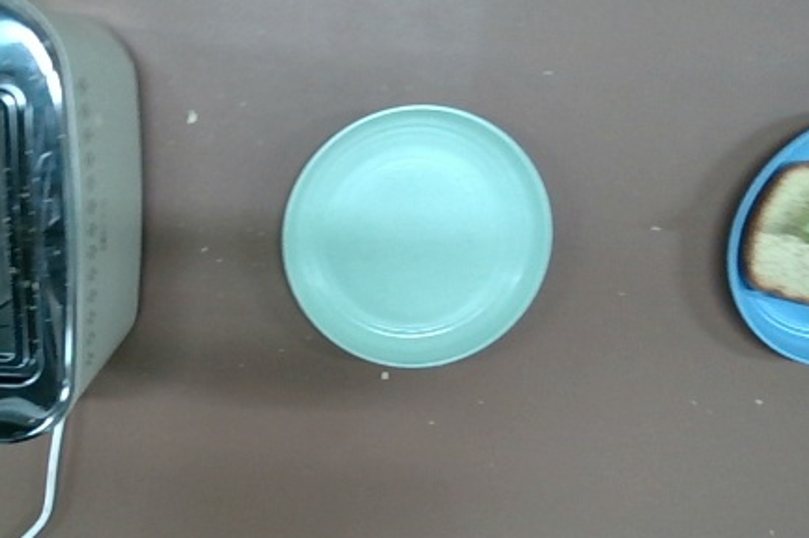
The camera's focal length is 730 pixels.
**Assuming x increases rightward, does the toaster have a larger x-coordinate than the image's centre pixel?**
no

**Does dragging the toaster leftward take it away from the middle of the image?**
yes

